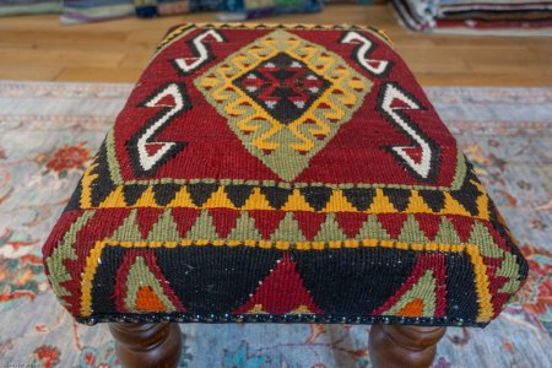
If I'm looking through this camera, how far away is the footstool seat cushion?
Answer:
705 millimeters
